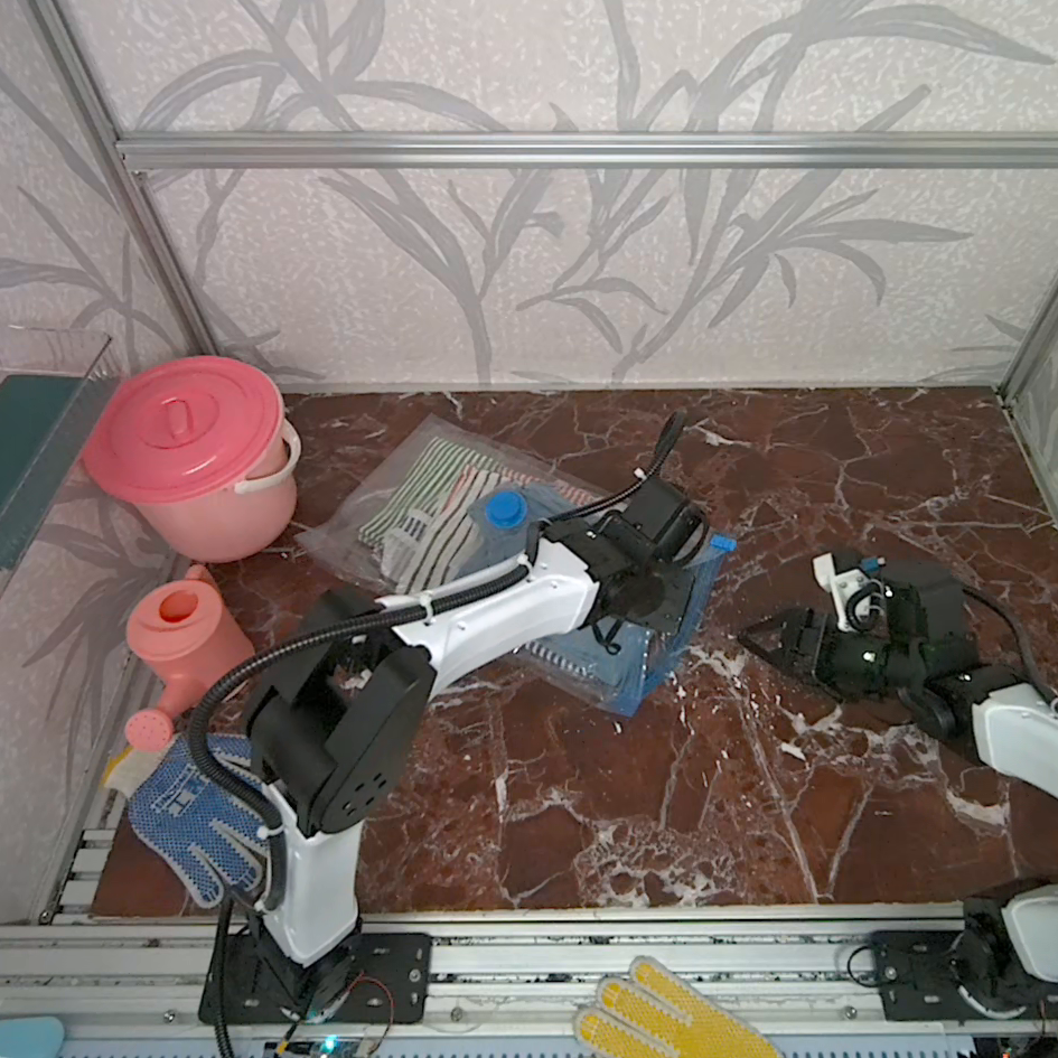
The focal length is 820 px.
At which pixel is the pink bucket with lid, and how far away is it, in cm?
(205, 449), 91.4 cm
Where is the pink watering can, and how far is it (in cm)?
(187, 627), 85.6 cm
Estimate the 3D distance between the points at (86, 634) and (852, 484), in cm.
96.0
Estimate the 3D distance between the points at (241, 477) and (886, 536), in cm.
79.1
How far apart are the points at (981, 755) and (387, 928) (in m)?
0.564
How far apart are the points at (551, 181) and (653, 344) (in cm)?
29.9
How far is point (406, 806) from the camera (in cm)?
85.3
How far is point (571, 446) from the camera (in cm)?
116.6
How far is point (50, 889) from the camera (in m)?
0.847
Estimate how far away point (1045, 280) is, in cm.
113.4
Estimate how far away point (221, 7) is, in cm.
85.7
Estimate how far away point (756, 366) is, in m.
1.249
